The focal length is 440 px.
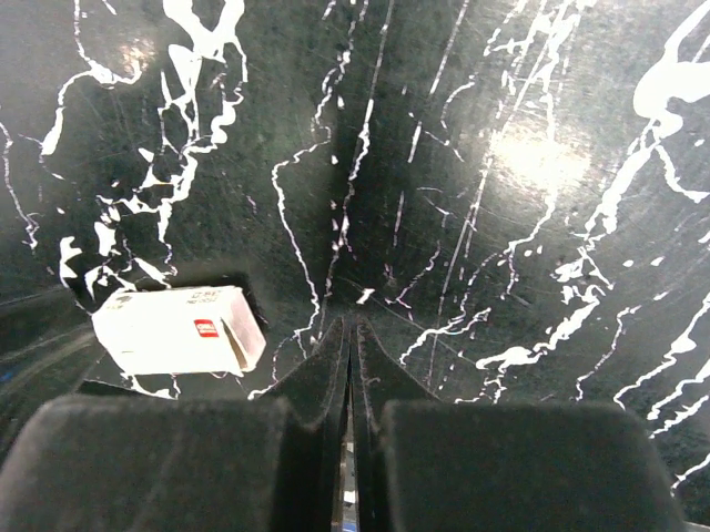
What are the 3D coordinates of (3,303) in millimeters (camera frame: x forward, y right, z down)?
(152, -125, 12)

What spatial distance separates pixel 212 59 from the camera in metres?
0.122

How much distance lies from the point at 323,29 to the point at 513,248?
0.285 ft

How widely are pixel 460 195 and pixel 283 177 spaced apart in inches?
2.20

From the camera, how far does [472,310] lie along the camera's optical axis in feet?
0.517

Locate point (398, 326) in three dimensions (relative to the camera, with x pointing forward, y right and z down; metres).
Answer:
(0.166, 0.016, 0.021)

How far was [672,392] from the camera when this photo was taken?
0.546 ft

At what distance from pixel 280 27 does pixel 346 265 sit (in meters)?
0.076

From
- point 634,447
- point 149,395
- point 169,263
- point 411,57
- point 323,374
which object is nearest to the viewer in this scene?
point 634,447

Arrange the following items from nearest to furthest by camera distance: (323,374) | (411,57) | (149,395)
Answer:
1. (323,374)
2. (411,57)
3. (149,395)

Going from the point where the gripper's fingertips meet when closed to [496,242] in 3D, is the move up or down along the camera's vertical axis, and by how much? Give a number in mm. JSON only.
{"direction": "up", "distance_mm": 29}

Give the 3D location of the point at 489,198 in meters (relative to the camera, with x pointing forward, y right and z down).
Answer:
(0.133, 0.041, -0.022)

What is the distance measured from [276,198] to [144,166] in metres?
0.045

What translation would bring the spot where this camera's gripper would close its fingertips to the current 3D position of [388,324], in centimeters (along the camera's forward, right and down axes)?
(1.7, 1.4, 0.1)

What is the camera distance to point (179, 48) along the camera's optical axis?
12.1 centimetres

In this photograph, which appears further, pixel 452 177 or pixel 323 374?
pixel 452 177

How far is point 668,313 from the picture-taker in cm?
14.7

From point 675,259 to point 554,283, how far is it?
0.119ft

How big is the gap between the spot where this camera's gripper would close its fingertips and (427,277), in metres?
0.032

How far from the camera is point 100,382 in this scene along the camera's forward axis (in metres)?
0.214

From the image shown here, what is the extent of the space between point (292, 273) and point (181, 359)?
0.179 ft

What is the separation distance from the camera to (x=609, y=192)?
0.417 feet

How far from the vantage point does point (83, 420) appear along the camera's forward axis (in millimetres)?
33

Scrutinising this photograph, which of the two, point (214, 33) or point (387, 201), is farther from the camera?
point (387, 201)

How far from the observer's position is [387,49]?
4.50 inches

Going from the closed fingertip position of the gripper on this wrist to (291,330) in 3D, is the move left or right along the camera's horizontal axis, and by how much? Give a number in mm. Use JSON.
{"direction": "left", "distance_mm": 24}
